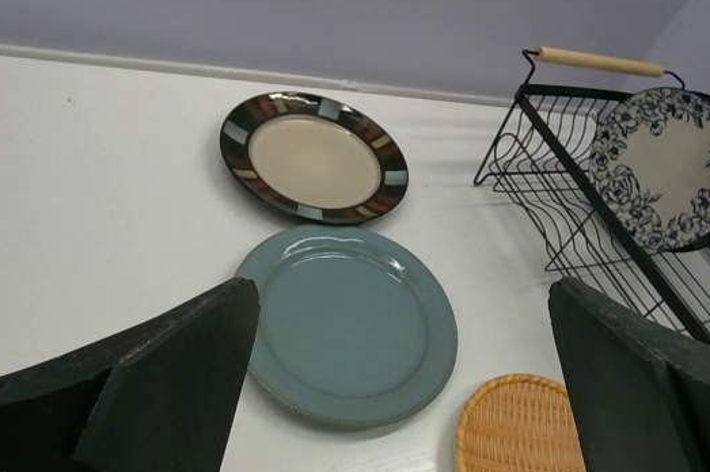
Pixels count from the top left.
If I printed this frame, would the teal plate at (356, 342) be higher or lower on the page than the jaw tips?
Lower.
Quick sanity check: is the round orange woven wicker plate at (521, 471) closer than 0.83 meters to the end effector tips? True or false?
True.
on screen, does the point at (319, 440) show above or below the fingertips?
Below.
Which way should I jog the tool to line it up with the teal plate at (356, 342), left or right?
Left.
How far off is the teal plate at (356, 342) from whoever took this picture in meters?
~0.494 meters.
